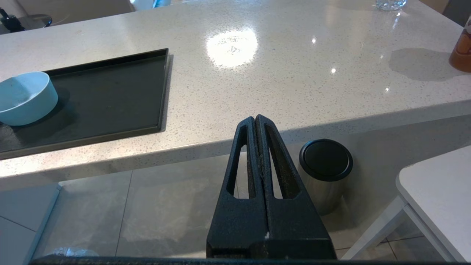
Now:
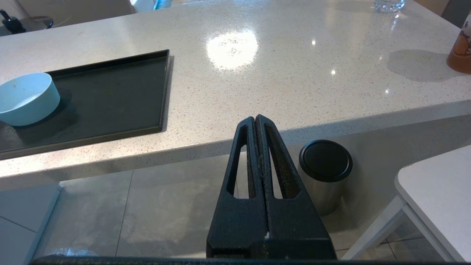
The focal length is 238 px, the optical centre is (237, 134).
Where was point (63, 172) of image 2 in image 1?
[61, 172]
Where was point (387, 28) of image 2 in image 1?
[389, 26]
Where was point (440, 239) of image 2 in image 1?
[441, 240]
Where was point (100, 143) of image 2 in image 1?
[99, 143]
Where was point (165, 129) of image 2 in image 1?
[163, 129]
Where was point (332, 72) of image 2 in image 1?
[333, 71]
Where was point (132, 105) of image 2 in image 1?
[131, 104]
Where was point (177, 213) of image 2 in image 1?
[177, 212]
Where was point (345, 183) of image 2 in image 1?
[345, 182]
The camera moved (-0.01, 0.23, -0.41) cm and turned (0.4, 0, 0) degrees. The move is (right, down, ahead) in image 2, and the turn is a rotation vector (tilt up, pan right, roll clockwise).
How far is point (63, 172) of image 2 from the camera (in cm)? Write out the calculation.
Same point in image 1: (61, 172)
Lens distortion: small
Corrected for the turn = (61, 172) rotated by (-0.4, 0, 0) degrees = (61, 174)
Shift in x = 61 − 63 = -2 px, too small to triangulate
Estimated depth ≈ 37.7 cm
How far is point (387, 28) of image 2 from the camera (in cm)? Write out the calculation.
Same point in image 1: (389, 26)
Lens distortion: small
Corrected for the turn = (389, 26) rotated by (-0.4, 0, 0) degrees = (389, 28)
Shift in x = 389 − 387 = 2 px, too small to triangulate
Estimated depth ≈ 52.1 cm
